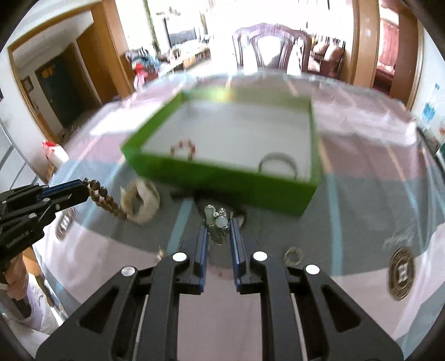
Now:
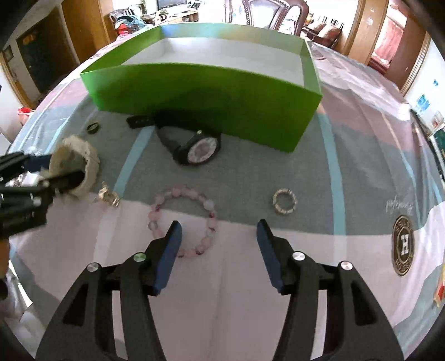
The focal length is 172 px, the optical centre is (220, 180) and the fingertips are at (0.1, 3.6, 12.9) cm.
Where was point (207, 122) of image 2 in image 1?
[235, 198]
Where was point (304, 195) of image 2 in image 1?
[309, 249]
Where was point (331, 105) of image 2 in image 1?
[337, 158]
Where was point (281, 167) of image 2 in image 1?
[292, 230]
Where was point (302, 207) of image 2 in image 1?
[307, 258]
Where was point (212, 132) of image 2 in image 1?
[240, 210]
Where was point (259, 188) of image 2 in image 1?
[275, 249]
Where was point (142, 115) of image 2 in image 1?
[182, 193]
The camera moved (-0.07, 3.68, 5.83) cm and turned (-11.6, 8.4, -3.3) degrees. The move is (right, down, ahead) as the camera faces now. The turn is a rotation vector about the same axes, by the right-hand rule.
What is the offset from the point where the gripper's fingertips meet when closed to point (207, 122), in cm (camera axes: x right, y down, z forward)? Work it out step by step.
Match in image 1: (235, 198)
Lens distortion: too large to triangulate
Estimated depth ≈ 16.0 cm
Right of the camera ≈ -1.2 cm
Down from the camera ≈ -5.7 cm
From the fingertips = (right, down, depth) − fingertips = (-1.2, -5.7, 16.0) − (0.1, 3.6, 12.9) = (-1.3, -9.3, 3.1) cm
Is that point where the fingertips would close? no
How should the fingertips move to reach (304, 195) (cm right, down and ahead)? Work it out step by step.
Match in image 1: (309, 249)
Lens distortion: too large to triangulate
Estimated depth ≈ 13.9 cm
Right of the camera ≈ 7.5 cm
Down from the camera ≈ 1.3 cm
From the fingertips = (right, down, depth) − fingertips = (7.5, 1.3, 13.9) − (0.1, 3.6, 12.9) = (7.4, -2.3, 1.0) cm
Is that point where the fingertips would close? no
